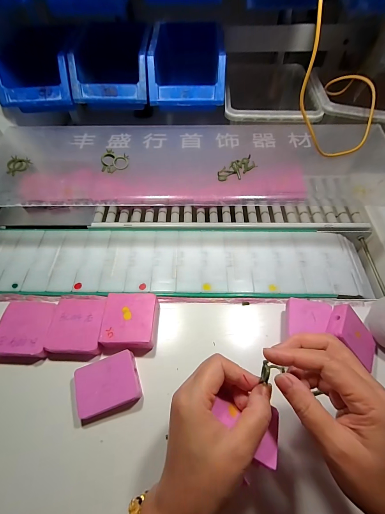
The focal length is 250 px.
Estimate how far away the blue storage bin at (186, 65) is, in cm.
44.7
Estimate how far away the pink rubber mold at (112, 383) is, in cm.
30.2
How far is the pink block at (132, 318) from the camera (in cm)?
33.7
